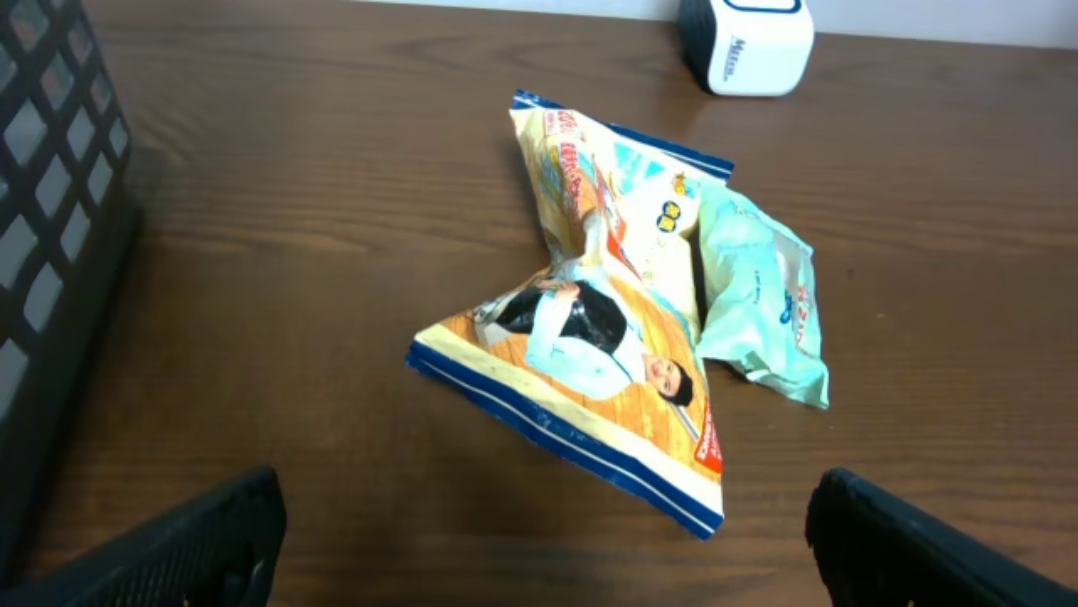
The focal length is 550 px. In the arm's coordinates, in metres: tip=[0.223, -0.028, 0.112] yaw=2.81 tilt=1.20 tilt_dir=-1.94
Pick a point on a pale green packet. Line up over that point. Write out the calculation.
Pale green packet: pixel (762, 326)
Where the gripper would land: below the picture
Error right in the picture ~ 0.109 m
Error up in the picture ~ 0.120 m
Picture right, in the arm's axes = (cos(yaw), sin(yaw)) = (cos(2.81), sin(2.81)) = (-0.946, 0.326)
Picture up, in the arm's axes = (-sin(yaw), cos(yaw)) = (-0.326, -0.946)
Move = error right * picture right + error up * picture up = 0.109 * (-0.946, 0.326) + 0.120 * (-0.326, -0.946) = (-0.142, -0.078) m
Goal = tip + move = (0.223, -0.028) + (-0.142, -0.078) = (0.081, -0.106) m
Length of the move = sqrt((-0.142)**2 + (-0.078)**2) = 0.162 m
Lined up to begin with (within 0.02 m)? 0.162 >= 0.02, so no
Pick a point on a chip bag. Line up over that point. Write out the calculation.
Chip bag: pixel (566, 354)
Where the gripper would land: below the picture
Error right in the picture ~ 0.016 m
Error up in the picture ~ 0.080 m
Picture right, in the arm's axes = (cos(yaw), sin(yaw)) = (cos(2.81), sin(2.81)) = (-0.946, 0.326)
Picture up, in the arm's axes = (-sin(yaw), cos(yaw)) = (-0.326, -0.946)
Move = error right * picture right + error up * picture up = 0.016 * (-0.946, 0.326) + 0.080 * (-0.326, -0.946) = (-0.041, -0.070) m
Goal = tip + move = (0.223, -0.028) + (-0.041, -0.070) = (0.182, -0.098) m
Length of the move = sqrt((-0.041)**2 + (-0.070)**2) = 0.081 m
Lined up to begin with (within 0.02 m)? 0.081 >= 0.02, so no
